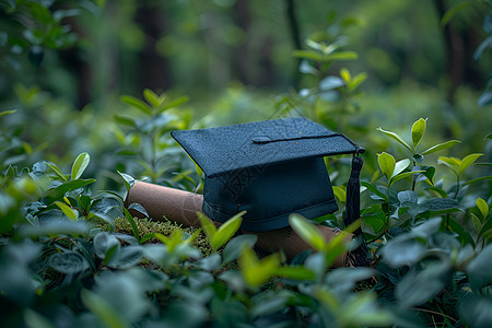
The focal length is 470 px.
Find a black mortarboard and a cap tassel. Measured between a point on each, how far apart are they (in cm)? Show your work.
Black mortarboard: pixel (267, 170), depth ≈ 60.3 cm
Cap tassel: pixel (355, 213), depth ≈ 59.1 cm
Difference across the image ≈ 12.4 cm
Depth difference = 60.3 − 59.1 = 1.2 cm
Straight-line distance = √(difference across the image² + depth difference²) = √(12.4² + 1.2²) = 12.5 cm
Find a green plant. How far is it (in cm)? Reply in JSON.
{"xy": [151, 132], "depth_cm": 85.0}
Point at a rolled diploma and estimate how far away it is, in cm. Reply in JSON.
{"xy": [192, 206], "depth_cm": 65.4}
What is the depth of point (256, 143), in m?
0.611
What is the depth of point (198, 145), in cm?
62.2
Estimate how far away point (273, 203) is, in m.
0.590
